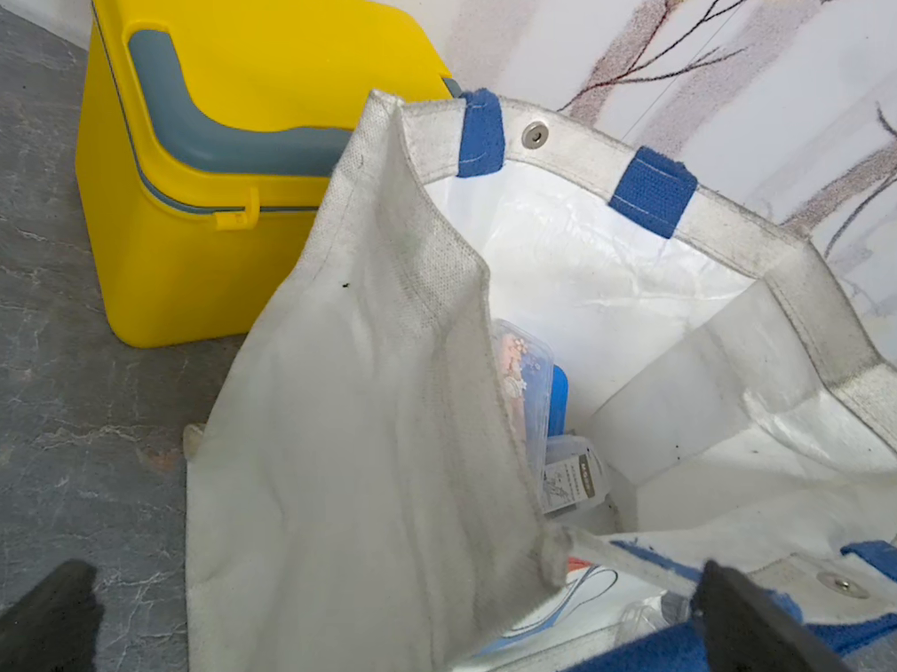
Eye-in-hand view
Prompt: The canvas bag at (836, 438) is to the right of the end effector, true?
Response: Yes.

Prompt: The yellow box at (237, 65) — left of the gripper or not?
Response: Yes.

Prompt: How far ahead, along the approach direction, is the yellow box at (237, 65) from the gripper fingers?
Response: 22.9 cm.

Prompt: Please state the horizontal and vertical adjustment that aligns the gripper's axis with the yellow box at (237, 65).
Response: Left: 7.6 cm, up: 3.4 cm.

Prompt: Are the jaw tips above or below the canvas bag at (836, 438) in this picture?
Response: Below.

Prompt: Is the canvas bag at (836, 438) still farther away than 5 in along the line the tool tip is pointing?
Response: Yes.

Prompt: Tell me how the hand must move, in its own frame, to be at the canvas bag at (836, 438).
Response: Right: 21.8 cm, down: 12.3 cm, forward: 16.2 cm.

